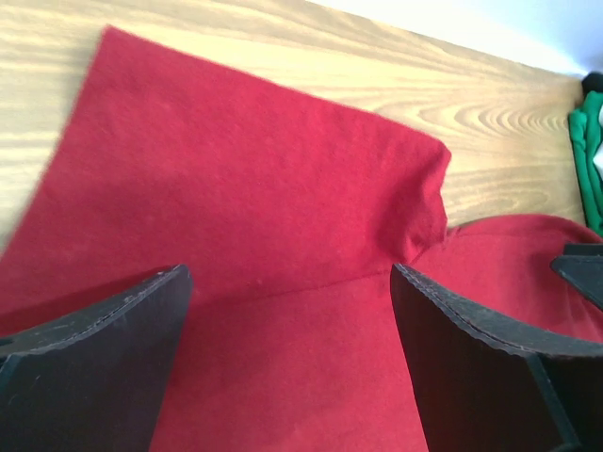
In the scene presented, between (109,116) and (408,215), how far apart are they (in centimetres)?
16.6

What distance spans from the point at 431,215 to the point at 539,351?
7.15 inches

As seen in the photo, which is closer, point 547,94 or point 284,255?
point 284,255

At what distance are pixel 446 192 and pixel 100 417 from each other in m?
0.244

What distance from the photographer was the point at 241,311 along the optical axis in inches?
6.53

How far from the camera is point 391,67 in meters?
0.246

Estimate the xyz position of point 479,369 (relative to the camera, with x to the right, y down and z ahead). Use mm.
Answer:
(36, 29, 76)

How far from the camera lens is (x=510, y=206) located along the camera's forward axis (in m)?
0.316

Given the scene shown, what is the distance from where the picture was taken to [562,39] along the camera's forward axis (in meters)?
0.371

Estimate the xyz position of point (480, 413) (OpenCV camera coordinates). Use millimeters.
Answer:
(37, 38, 76)

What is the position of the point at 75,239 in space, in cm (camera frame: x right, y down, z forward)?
(-8.3, 0.3, 13.2)

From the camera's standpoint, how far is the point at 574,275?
0.281 meters

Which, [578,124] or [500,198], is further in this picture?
[578,124]

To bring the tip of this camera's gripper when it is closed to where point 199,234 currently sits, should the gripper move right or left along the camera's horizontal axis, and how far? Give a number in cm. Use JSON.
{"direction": "left", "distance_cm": 3.9}

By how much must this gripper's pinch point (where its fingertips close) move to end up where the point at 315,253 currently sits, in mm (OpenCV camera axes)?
(12, -5, 43)

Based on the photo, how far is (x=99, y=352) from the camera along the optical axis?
8.4 cm

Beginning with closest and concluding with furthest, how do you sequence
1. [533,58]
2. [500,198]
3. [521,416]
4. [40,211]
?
[521,416], [40,211], [500,198], [533,58]

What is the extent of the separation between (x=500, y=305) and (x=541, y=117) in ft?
0.712

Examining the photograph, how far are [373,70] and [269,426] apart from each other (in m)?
0.212

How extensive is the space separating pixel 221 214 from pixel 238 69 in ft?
0.240

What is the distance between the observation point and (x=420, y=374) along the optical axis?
115 mm

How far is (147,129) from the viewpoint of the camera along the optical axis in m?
0.151

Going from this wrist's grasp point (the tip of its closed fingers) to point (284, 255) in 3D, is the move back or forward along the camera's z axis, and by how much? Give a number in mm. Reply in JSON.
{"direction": "forward", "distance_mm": 32}

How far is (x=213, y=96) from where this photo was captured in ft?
0.557

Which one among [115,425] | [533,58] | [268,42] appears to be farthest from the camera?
[533,58]

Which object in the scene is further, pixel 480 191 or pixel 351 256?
pixel 480 191

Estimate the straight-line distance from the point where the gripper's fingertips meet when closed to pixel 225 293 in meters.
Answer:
0.033
